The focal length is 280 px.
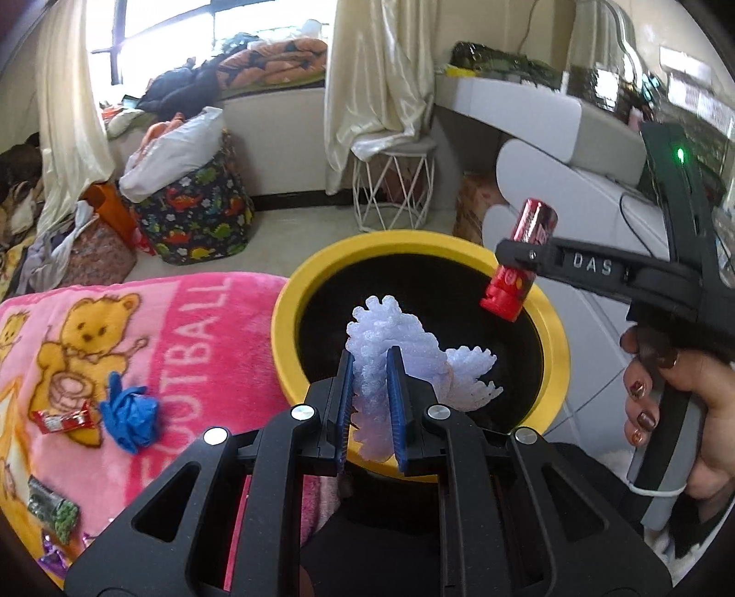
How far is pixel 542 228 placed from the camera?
0.17 meters

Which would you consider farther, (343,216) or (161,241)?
(343,216)

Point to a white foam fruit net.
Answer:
[391, 330]

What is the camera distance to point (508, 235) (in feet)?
2.22

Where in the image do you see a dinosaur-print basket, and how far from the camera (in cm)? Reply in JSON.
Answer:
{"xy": [198, 220], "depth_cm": 94.1}

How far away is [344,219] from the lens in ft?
4.53

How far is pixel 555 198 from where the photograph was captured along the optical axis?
0.47m

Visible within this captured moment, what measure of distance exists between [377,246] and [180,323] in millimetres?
235

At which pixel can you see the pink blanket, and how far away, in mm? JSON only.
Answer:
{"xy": [207, 358], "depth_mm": 224}

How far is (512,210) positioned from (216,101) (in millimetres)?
1320

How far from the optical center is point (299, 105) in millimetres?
1067

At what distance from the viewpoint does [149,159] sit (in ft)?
2.29

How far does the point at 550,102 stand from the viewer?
39.8 centimetres

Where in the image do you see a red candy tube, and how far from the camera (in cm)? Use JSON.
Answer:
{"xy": [535, 220], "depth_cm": 17.4}

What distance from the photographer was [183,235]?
0.96m

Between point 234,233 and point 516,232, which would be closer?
point 516,232

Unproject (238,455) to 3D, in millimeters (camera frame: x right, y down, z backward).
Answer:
(-35, 45, -62)

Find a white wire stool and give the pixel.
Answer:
[395, 183]

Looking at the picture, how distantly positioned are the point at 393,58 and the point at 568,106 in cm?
72.4

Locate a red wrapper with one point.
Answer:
[60,416]

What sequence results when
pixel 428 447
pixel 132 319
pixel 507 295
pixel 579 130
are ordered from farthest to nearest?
pixel 579 130 → pixel 132 319 → pixel 507 295 → pixel 428 447

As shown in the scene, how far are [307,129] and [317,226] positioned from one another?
484mm

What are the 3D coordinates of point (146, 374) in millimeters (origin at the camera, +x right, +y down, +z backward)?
(-212, 80, -202)
